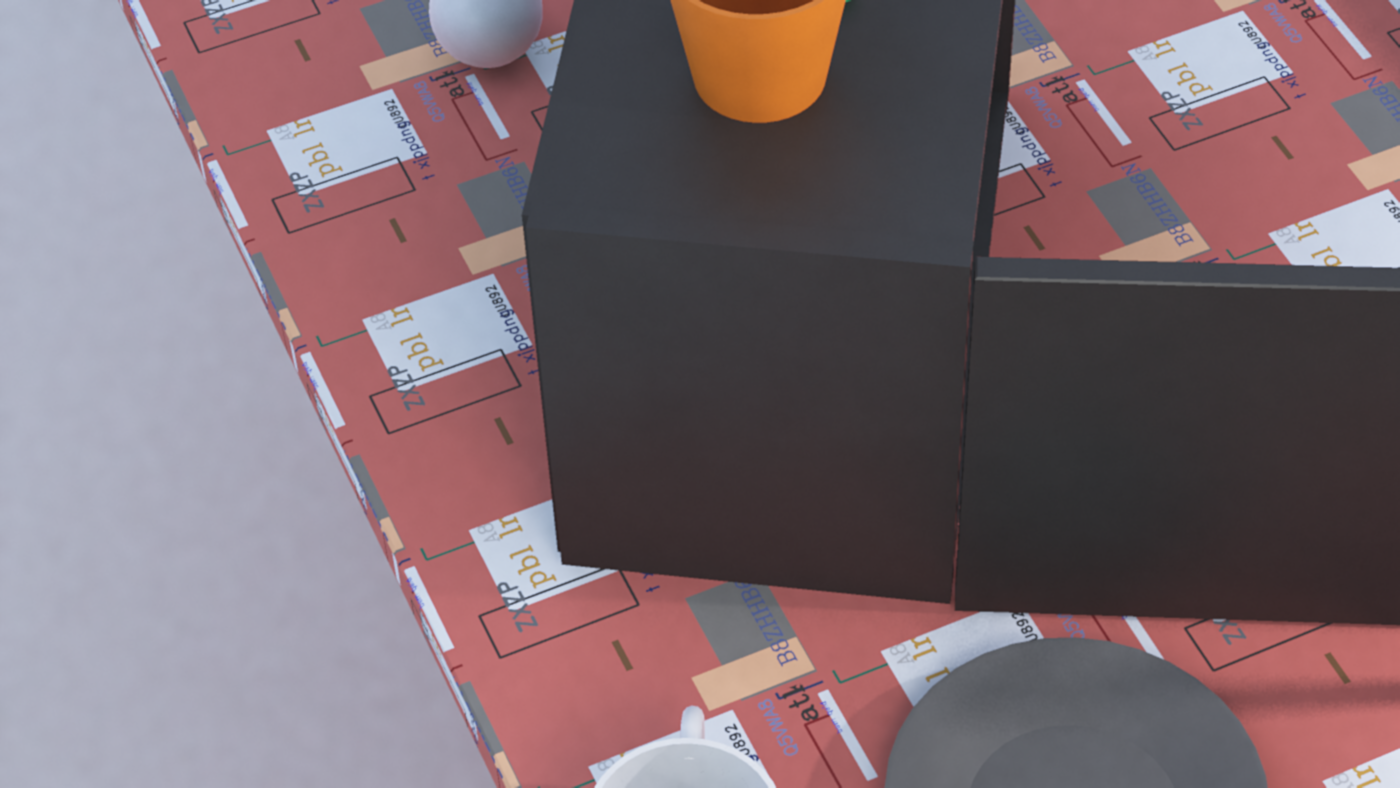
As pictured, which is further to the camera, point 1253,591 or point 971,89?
point 1253,591

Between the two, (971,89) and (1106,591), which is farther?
(1106,591)

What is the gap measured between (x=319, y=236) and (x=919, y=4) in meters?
0.430

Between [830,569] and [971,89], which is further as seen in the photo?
[830,569]

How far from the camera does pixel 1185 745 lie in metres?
1.530

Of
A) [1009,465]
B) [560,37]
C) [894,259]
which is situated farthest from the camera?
[560,37]

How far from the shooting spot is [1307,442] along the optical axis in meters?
1.471

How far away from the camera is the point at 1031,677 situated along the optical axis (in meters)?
1.552

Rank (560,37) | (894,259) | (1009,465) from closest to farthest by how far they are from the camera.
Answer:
(894,259), (1009,465), (560,37)

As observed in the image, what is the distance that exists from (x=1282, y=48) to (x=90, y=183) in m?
1.281

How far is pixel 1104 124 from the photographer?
1.811 m

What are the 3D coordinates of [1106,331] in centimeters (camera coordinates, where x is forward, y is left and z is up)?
(141.7, -18.4, 2.8)

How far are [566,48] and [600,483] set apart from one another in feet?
0.727

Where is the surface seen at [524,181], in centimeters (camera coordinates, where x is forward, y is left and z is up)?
(179.6, 10.1, 12.2)

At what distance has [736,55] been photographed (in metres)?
1.415

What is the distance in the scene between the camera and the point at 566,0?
1.889m

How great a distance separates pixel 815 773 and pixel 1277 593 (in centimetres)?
25.0

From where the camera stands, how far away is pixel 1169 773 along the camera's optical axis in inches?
60.14

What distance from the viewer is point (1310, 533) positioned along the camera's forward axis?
1.526 metres

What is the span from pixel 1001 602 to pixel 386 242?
16.68 inches

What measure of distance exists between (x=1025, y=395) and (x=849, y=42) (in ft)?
0.623

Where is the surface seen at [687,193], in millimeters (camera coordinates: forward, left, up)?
(1432, 6, 92)

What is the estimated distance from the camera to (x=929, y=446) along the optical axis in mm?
1502
